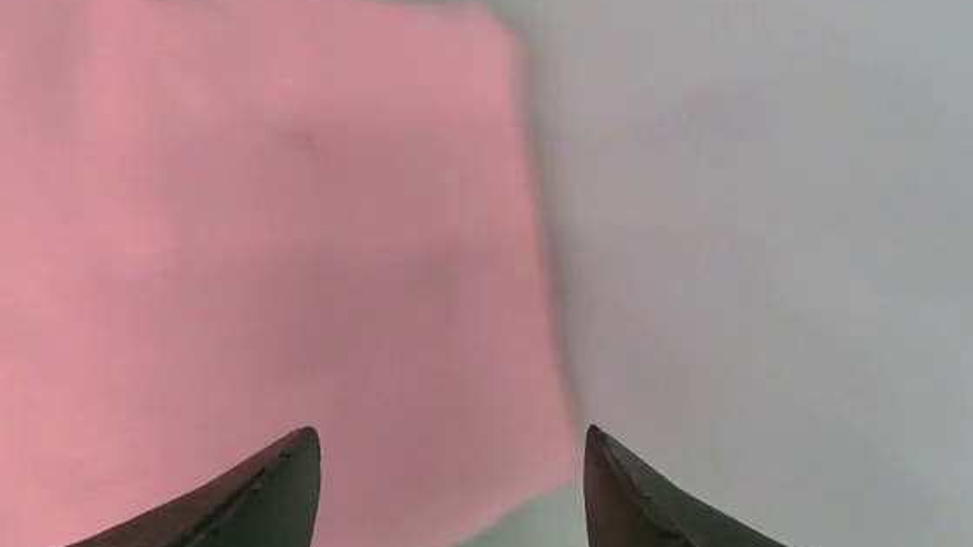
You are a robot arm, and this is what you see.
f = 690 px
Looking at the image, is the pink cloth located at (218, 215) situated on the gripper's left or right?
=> left
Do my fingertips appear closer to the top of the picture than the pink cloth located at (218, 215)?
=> no
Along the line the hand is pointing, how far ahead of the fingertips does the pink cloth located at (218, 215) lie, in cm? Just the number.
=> 10.1
